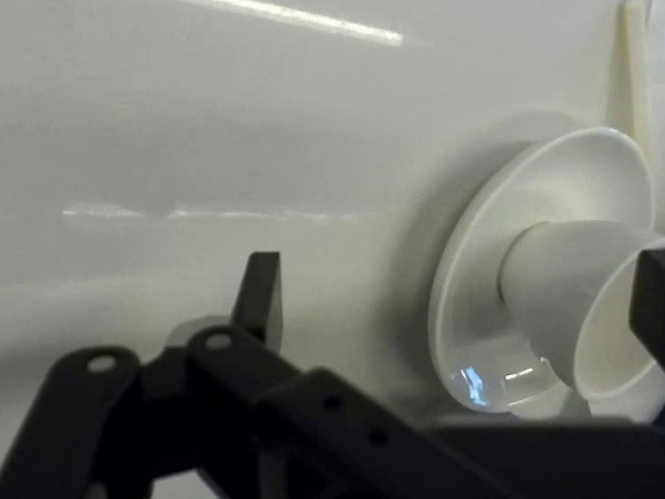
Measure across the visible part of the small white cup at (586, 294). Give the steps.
Real size ≈ 5.7 cm
Edges: (561, 380), (608, 222)
Size in pixels = √((608 − 561)² + (380 − 222)²) = 165 px
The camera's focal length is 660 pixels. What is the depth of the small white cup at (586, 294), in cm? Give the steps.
Distance = focal length × real size / size in pixels = 660 × 5.7 / 165 = 22.8 cm
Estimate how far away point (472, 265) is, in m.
0.242
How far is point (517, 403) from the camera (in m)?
0.274
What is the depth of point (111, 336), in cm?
18.1
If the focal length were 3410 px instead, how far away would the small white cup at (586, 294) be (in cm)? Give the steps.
Distance = focal length × real size / size in pixels = 3410 × 5.7 / 165 = 117.8 cm
